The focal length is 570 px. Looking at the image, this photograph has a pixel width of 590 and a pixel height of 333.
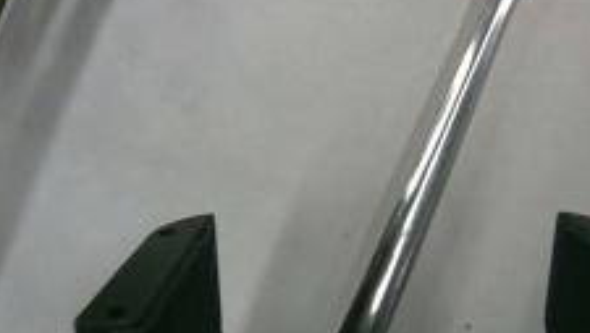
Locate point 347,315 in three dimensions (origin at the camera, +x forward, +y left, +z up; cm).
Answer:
(13.0, -1.2, -3.5)

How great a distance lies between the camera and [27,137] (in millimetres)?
144

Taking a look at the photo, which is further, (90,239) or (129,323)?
(90,239)

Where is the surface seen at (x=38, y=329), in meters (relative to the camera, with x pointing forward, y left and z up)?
(0.136, 0.060, -0.039)

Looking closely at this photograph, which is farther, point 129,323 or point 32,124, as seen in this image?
point 32,124

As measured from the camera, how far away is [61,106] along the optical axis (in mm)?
144

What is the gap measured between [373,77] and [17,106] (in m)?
0.087

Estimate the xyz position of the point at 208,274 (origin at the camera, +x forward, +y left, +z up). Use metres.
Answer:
(0.090, 0.014, -0.017)

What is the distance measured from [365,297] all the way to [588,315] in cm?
5.5

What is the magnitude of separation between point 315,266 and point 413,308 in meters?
0.025

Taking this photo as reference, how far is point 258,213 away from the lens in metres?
0.136

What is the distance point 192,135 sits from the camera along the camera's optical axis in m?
0.140

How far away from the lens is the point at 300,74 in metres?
0.140

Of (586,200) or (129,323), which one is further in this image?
(586,200)

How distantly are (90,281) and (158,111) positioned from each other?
4.4cm

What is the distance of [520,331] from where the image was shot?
126 millimetres

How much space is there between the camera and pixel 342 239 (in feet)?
0.437

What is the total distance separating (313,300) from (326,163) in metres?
0.032

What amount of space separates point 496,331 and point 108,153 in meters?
0.102

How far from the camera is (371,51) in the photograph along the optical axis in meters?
0.140

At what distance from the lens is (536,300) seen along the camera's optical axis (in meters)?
0.127
